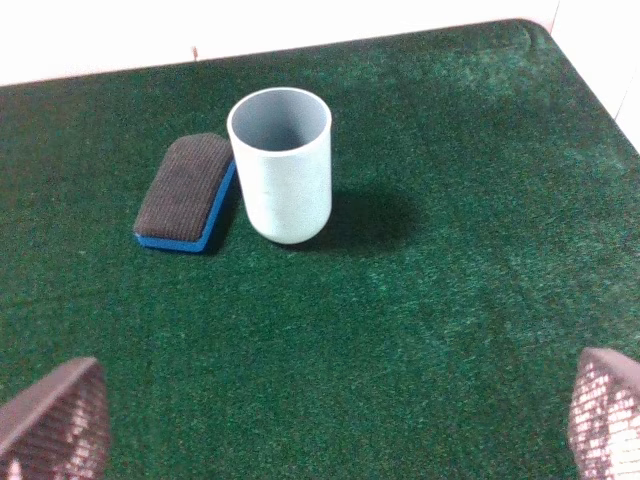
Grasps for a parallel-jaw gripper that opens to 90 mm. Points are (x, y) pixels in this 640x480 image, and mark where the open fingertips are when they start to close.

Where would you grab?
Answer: [[220, 157], [343, 145]]

